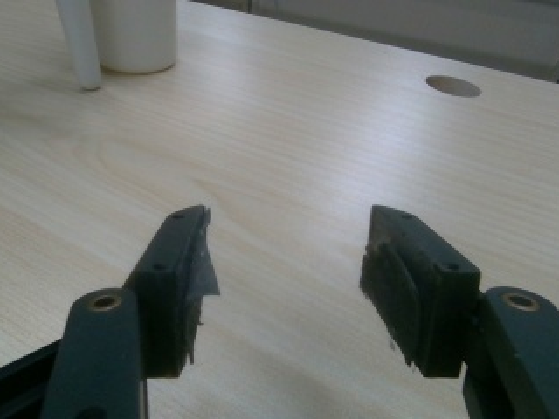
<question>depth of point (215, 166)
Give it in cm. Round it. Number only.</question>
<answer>22</answer>
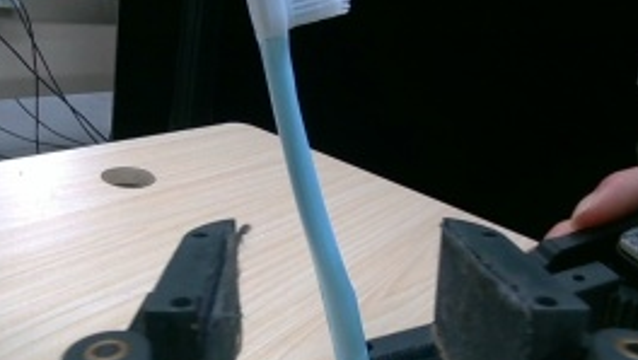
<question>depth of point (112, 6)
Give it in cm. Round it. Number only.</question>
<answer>173</answer>
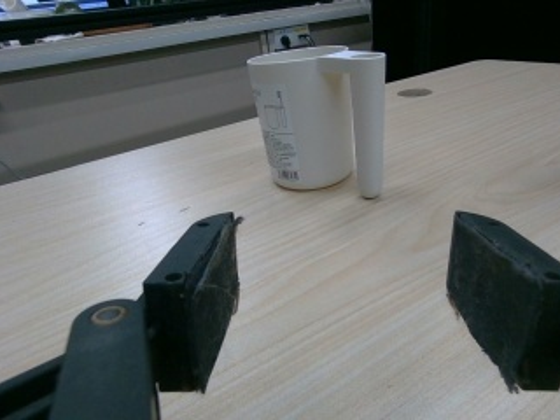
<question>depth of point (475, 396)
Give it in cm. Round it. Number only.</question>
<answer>13</answer>
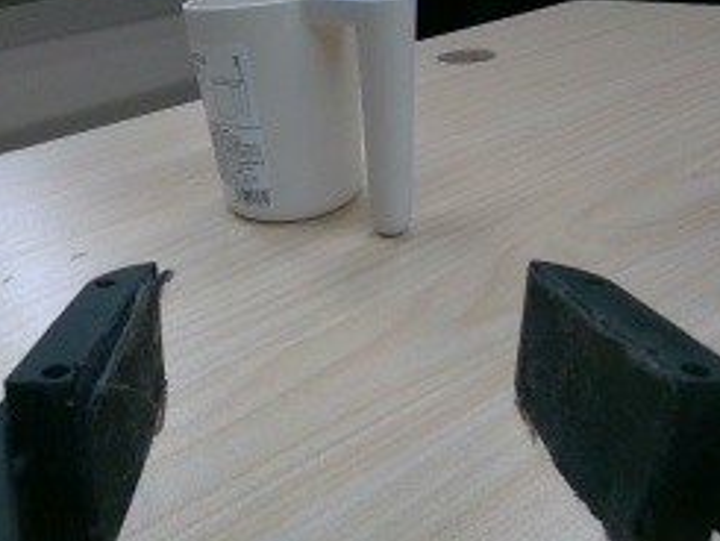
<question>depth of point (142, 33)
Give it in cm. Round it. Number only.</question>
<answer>156</answer>
